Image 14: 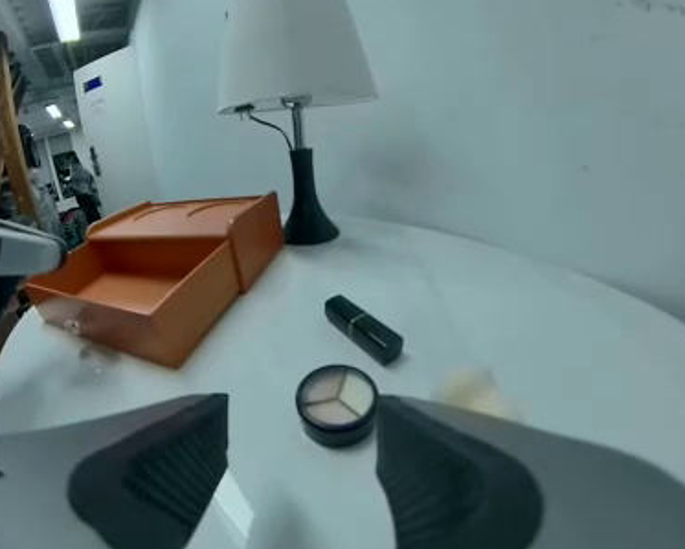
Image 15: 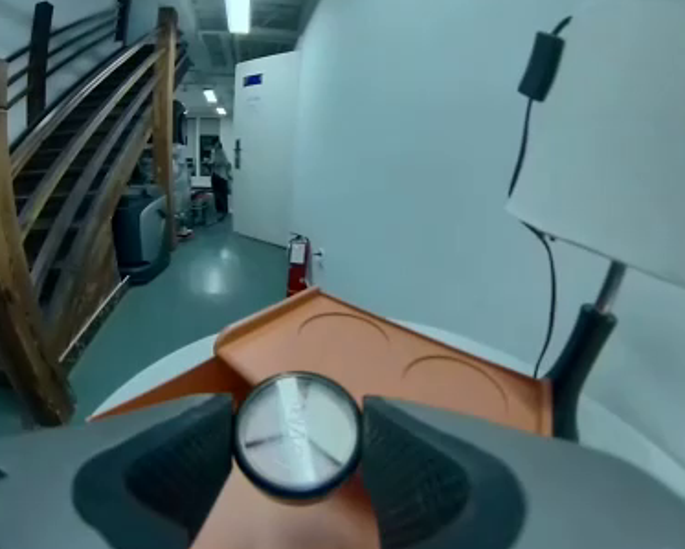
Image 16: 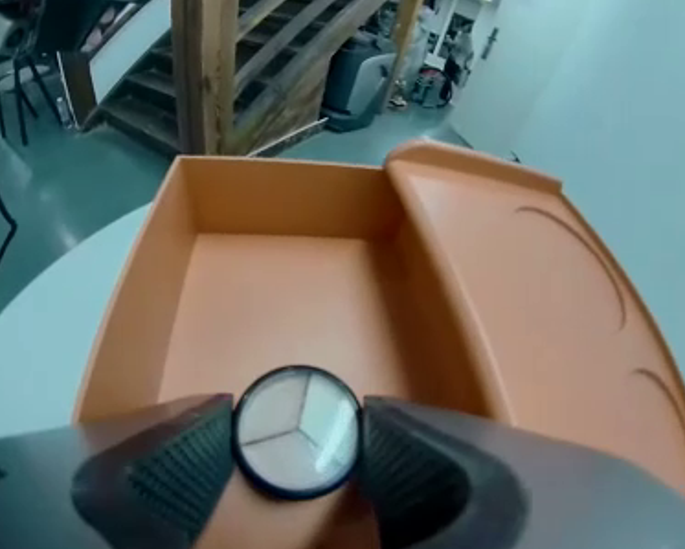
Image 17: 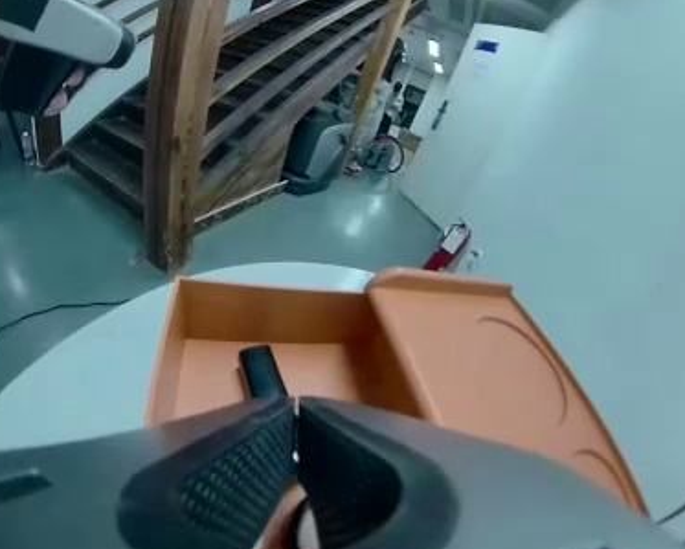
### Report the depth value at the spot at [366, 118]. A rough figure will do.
2.52 m.

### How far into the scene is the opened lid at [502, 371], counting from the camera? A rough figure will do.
0.15 m.

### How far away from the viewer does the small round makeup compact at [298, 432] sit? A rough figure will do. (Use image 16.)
0.10 m.

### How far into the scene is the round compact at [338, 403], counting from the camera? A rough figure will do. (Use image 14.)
0.15 m.

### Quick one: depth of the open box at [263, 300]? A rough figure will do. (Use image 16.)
0.14 m.

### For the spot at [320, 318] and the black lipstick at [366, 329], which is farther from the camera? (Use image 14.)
The spot at [320, 318].

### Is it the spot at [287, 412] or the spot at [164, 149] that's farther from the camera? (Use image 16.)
The spot at [164, 149].

